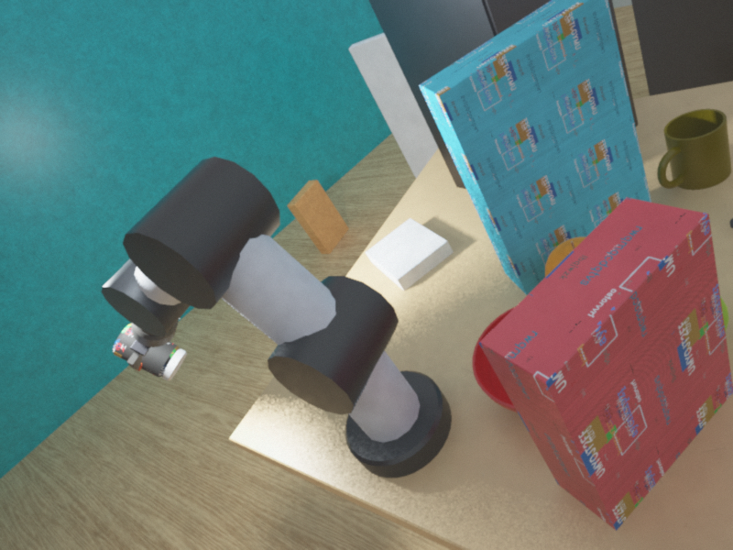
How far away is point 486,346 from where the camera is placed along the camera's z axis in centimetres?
36.3

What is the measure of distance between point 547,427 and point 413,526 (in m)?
0.23

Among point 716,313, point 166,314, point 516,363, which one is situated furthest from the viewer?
point 166,314

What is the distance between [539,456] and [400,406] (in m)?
0.15

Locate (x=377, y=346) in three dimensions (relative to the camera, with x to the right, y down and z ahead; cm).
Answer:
(1.1, 7.1, 51.0)

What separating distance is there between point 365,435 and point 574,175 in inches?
15.40

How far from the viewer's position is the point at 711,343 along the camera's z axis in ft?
1.36

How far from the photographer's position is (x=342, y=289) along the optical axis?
51.5cm

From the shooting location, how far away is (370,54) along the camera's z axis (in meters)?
2.03

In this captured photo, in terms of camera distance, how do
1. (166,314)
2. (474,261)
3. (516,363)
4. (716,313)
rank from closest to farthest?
1. (516,363)
2. (716,313)
3. (166,314)
4. (474,261)

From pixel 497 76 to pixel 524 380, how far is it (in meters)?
0.33

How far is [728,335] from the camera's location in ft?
1.67

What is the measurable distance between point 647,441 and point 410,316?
0.39m

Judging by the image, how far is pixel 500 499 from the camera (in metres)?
0.50

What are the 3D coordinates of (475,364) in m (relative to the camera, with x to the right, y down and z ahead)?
(0.124, 0.101, 0.579)

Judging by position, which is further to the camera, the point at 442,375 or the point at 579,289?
the point at 442,375

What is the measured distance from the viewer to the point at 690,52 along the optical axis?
1871 mm

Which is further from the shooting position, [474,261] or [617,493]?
[474,261]

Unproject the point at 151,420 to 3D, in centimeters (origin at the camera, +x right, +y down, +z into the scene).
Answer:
(-104.4, 70.6, 249.1)

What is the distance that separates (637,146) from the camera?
605 millimetres

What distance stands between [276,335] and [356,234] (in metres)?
2.36

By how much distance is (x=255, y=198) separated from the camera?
466 millimetres
